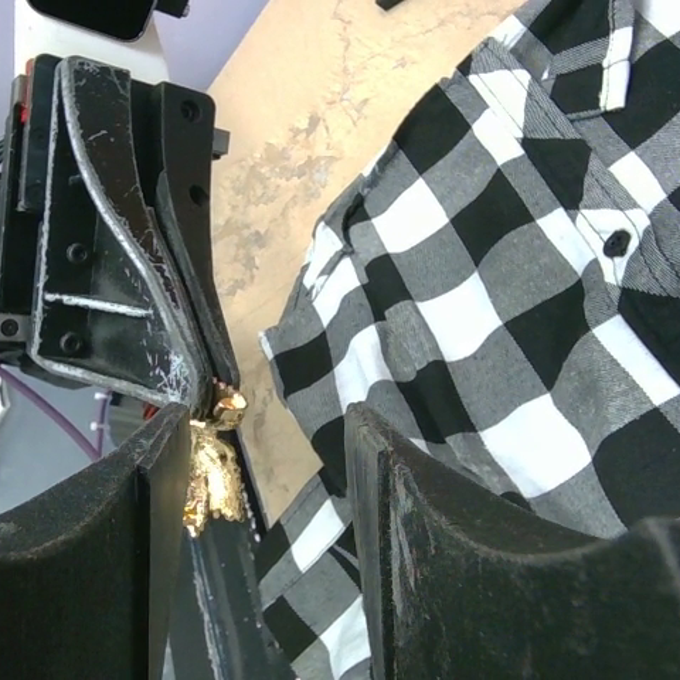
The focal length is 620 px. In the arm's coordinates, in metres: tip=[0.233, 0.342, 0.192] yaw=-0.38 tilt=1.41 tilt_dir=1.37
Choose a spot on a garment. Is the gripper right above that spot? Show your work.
Garment: at (577, 296)
Going straight down, the gripper lands at: (583, 501)
Offset right in the image ≈ 0.018 m
Offset up in the image ≈ 0.088 m
Image right, in the arm's axes = (cos(yaw), sin(yaw)) = (cos(-0.38), sin(-0.38)) = (0.929, -0.371)
Image up, in the arm's axes = (-sin(yaw), cos(yaw)) = (0.371, 0.929)
Move = offset right × image right + offset up × image up = 0.018 × (0.929, -0.371) + 0.088 × (0.371, 0.929) = (0.049, 0.075) m
Goal = tip + move = (0.233, 0.342) + (0.049, 0.075) = (0.282, 0.417) m
Length of the move = √(0.049² + 0.075²) = 0.090 m
Lined up (within 0.02 m)? 0.090 ≥ 0.02, so no
